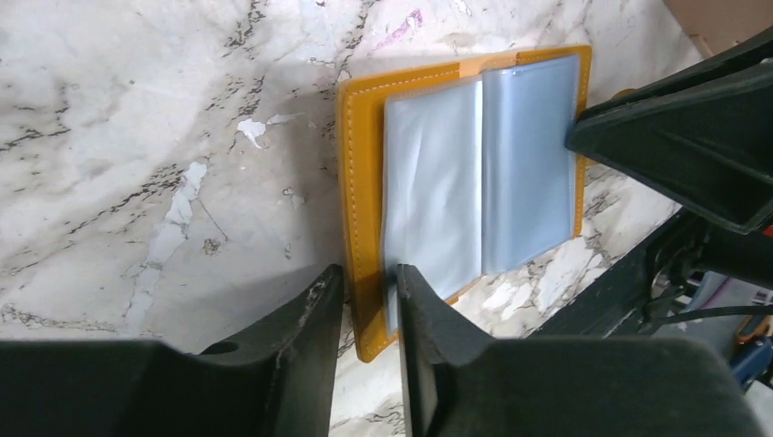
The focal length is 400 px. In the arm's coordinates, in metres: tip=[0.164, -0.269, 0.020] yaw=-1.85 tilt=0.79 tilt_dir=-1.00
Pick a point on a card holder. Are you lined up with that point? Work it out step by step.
Card holder: pixel (359, 182)
Where the gripper would land if it went straight down: (371, 273)
Gap right in the image ≈ -0.009 m
Gap up in the image ≈ 0.037 m
Image right, in the arm's axes = (cos(yaw), sin(yaw)) = (cos(-1.85), sin(-1.85)) = (-0.276, -0.961)
Image up, in the arm's axes = (-sin(yaw), cos(yaw)) = (0.961, -0.276)
Move = gap right * image right + gap up * image up = -0.009 * (-0.276, -0.961) + 0.037 * (0.961, -0.276) = (0.038, -0.002) m
New position = tip + move = (0.164, -0.269) + (0.038, -0.002) = (0.202, -0.271) m
Length of the move = sqrt(0.038^2 + (-0.002)^2) = 0.038 m
Lined up (within 0.02 m)? 0.038 >= 0.02, so no
